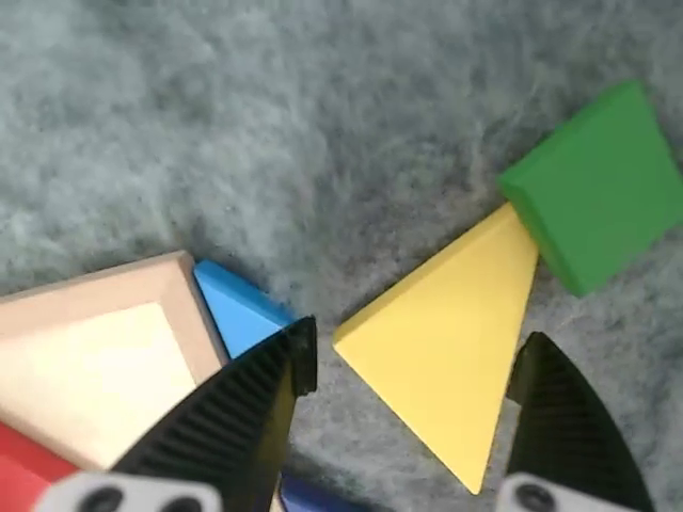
<question>i need the depth for the spot at pixel <22, 438></question>
<answer>0.153 metres</answer>
<question>Judging by depth only, is the spot at pixel <663, 467> nearer to the viewer than the spot at pixel <334, 72>? (yes/no)</question>
<answer>No</answer>
<question>Where along the depth axis is the spot at pixel <160, 496>, counting from the camera?</question>
<answer>0.071 metres</answer>
<question>Distance of the spot at pixel <431, 328> from the lens?</question>
<answer>0.125 metres</answer>
